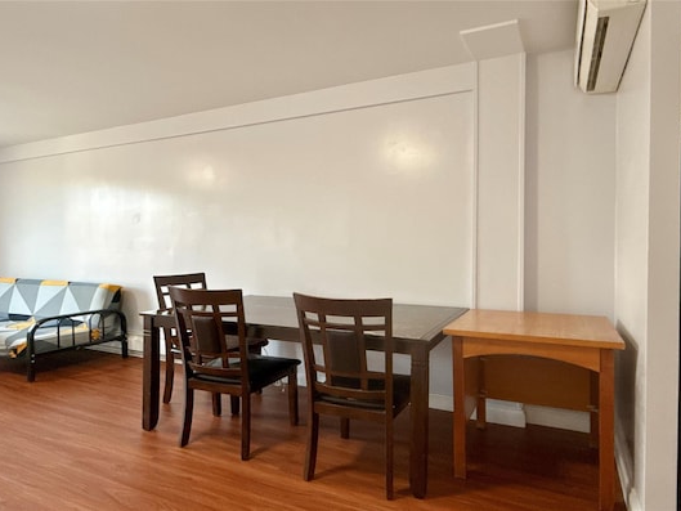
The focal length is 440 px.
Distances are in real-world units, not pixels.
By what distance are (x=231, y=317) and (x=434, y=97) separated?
6.58ft

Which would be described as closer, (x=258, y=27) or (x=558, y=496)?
(x=558, y=496)

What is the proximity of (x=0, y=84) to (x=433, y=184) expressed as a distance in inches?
130

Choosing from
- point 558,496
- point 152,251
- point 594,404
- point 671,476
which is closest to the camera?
point 671,476

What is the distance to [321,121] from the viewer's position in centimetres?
346

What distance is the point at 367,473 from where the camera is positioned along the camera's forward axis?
220cm

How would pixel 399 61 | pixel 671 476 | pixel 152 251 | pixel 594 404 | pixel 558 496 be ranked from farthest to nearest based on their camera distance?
pixel 152 251, pixel 399 61, pixel 594 404, pixel 558 496, pixel 671 476

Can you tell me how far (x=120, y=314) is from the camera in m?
4.41

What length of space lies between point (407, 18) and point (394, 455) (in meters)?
2.39

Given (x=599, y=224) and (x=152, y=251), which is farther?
(x=152, y=251)

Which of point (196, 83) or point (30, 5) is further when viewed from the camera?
point (196, 83)

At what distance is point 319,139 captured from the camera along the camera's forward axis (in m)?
3.47

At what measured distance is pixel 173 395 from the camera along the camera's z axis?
133 inches

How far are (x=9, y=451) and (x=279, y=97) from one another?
2.99 meters

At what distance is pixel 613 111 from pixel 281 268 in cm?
259

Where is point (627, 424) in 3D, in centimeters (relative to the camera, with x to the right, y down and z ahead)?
(138, 81, 208)

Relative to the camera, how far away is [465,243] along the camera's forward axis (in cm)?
294

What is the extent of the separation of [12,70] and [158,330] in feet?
6.88

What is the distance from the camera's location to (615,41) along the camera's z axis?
1897 millimetres

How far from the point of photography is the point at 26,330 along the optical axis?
3980 mm

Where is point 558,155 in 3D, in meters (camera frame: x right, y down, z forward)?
(1.36, -0.63, 2.71)

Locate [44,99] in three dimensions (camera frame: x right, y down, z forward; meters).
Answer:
(-2.46, -1.29, 3.66)

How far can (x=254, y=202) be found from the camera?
380 centimetres
